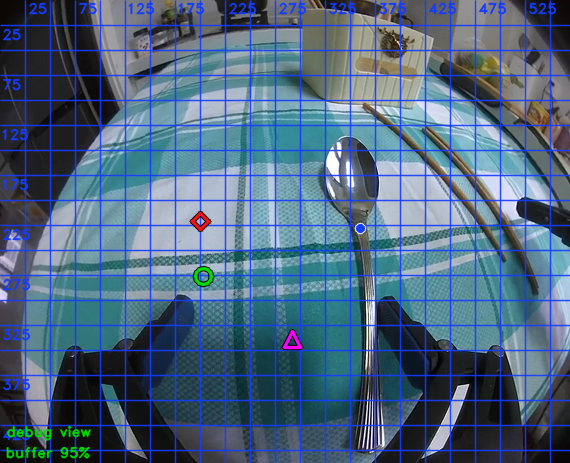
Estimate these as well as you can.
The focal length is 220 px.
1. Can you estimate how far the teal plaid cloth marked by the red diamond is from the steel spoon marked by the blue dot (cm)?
10
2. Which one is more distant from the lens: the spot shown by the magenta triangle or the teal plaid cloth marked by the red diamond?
teal plaid cloth marked by the red diamond
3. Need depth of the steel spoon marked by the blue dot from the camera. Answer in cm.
13
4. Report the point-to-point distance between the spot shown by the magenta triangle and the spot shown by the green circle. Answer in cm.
6
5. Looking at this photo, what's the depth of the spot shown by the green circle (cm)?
12
